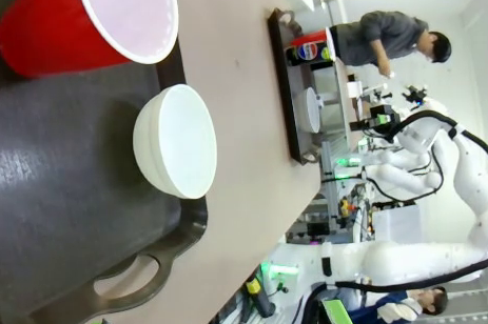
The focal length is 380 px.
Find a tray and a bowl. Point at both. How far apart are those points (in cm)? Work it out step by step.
Tray: at (63, 211), depth ≈ 29.0 cm
Bowl: at (173, 136), depth ≈ 34.6 cm
Difference across the image ≈ 10.6 cm
Depth difference = 34.6 - 29.0 = 5.6 cm
Straight-line distance = √(difference across the image² + depth difference²) = √(10.6² + 5.6²) = 12.0 cm
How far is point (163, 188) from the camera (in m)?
0.350
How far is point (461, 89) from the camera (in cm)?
393.1
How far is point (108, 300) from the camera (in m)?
0.296
